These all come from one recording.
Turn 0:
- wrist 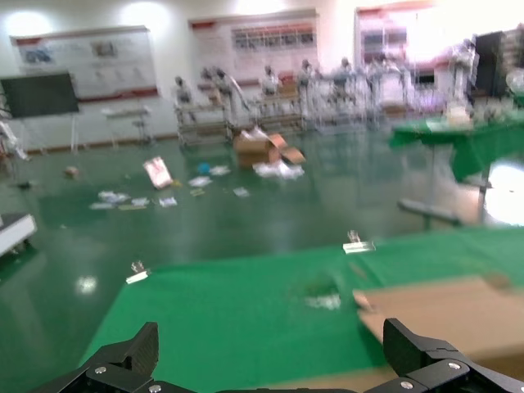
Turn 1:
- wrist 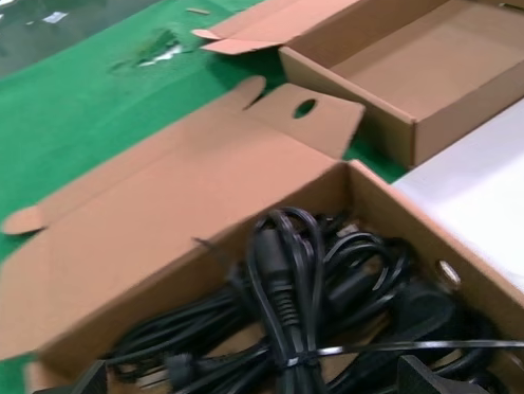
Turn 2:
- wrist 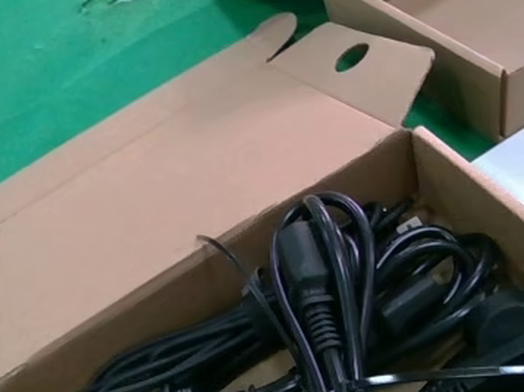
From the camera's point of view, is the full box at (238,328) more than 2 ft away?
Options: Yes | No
No

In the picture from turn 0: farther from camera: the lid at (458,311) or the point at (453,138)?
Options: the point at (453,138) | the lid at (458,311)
the point at (453,138)

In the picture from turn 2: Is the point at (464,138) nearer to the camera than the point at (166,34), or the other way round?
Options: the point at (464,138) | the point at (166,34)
the point at (464,138)

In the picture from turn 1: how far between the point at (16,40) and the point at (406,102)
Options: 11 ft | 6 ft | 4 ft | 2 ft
11 ft

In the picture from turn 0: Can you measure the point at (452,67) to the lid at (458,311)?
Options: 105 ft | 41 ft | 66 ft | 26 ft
26 ft

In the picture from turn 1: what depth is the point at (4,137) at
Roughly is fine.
2 ft.

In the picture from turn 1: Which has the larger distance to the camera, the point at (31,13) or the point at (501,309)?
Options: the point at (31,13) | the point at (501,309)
the point at (31,13)

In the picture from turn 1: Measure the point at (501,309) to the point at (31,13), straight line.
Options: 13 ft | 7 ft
13 ft

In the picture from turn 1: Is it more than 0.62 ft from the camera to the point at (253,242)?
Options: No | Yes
Yes

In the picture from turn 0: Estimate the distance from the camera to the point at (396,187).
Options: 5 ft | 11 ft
11 ft

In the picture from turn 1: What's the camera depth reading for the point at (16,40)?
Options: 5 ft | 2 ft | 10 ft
10 ft

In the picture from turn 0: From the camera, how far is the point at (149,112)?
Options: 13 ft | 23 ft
23 ft

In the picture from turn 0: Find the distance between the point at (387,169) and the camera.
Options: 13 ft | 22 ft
13 ft

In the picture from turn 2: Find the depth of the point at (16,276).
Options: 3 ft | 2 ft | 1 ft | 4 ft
1 ft

